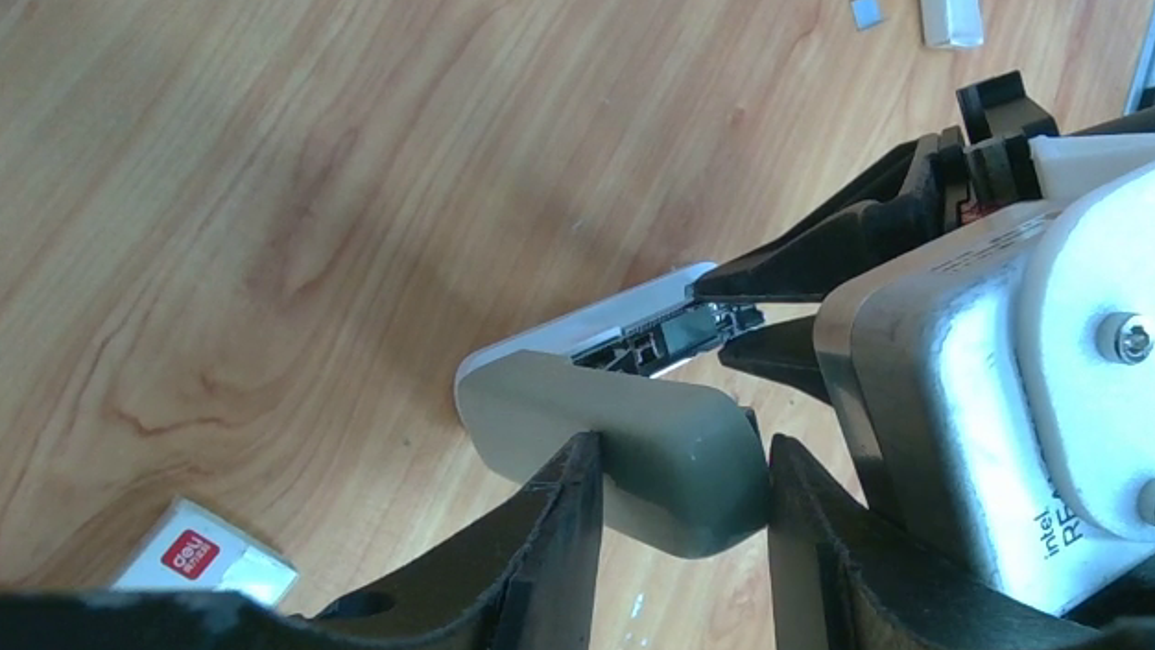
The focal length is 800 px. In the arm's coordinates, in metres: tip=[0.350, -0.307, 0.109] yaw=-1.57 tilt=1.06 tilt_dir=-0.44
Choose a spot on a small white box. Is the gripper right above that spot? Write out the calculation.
Small white box: pixel (196, 553)
Going straight down, the gripper lands at: (683, 450)
Offset right in the image ≈ -0.070 m
Offset up in the image ≈ -0.025 m
Image right, in the arm's axes = (cos(yaw), sin(yaw)) = (cos(-1.57), sin(-1.57)) = (0.001, -1.000)
Image up, in the arm's axes = (-sin(yaw), cos(yaw)) = (1.000, 0.001)
Move = offset right · image right + offset up · image up = -0.070 · (0.001, -1.000) + (-0.025) · (1.000, 0.001) = (-0.025, 0.070) m
Target = tip + move = (0.350, -0.307) + (-0.025, 0.070) = (0.325, -0.237) m
Distance to move = √((-0.025)² + 0.070²) = 0.074 m
Lined up (within 0.02 m)? 0.074 ≥ 0.02, so no
